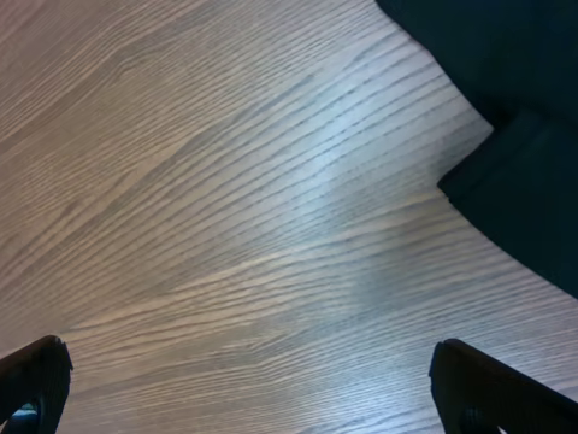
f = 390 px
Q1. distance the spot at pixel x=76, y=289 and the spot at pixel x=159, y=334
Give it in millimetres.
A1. 106 millimetres

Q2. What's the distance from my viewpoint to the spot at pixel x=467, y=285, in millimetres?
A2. 307 millimetres

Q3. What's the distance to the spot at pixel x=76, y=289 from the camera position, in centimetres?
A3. 39.6 centimetres

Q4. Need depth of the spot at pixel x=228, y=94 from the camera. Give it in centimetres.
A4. 32.3 centimetres

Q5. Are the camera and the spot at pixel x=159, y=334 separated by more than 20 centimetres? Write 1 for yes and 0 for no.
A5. 1

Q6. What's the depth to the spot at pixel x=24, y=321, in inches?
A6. 16.6 inches

